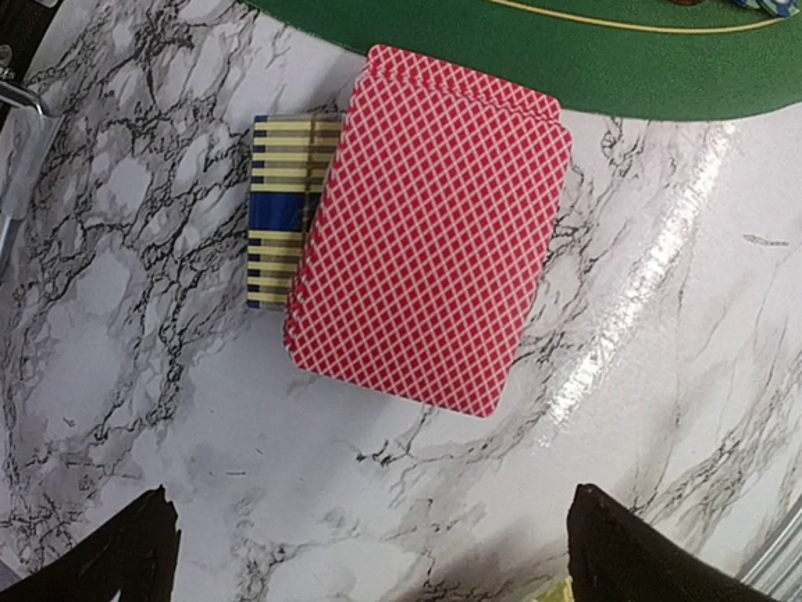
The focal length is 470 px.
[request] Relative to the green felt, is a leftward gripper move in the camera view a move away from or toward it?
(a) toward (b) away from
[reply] (b)
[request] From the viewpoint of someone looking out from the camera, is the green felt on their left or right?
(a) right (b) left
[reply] (a)
